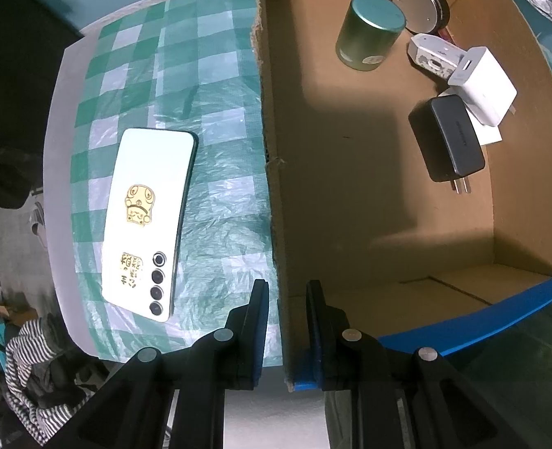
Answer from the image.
The estimated depth of the white adapter at (x=434, y=56) from the camera is 150 millimetres.
The camera is separated from the spot at (x=399, y=122) by 191 millimetres.
By my estimate, the green tin at (x=368, y=36) is 137 millimetres from the camera.
Of the black charger at (x=448, y=137) and the white phone at (x=147, y=219), the camera is closer to the black charger.
The spot at (x=102, y=110) appears at a camera distance of 194 millimetres.
In camera coordinates, the spot at (x=302, y=222) has a depth of 195 millimetres.
Comparing the spot at (x=341, y=387) and the spot at (x=418, y=251), the more distant object is the spot at (x=418, y=251).
